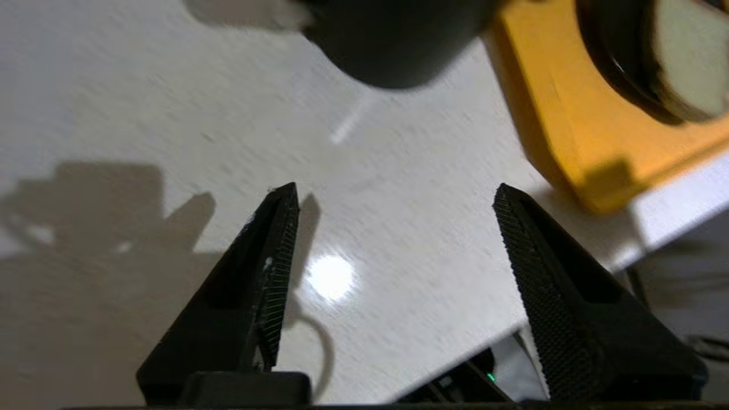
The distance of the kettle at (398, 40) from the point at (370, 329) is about 19.4 cm.
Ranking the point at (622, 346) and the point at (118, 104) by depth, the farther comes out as the point at (118, 104).
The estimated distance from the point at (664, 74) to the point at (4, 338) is 53.6 cm.
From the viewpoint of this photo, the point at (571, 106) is 34.1 cm away.
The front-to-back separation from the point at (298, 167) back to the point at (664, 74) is 8.6 cm.
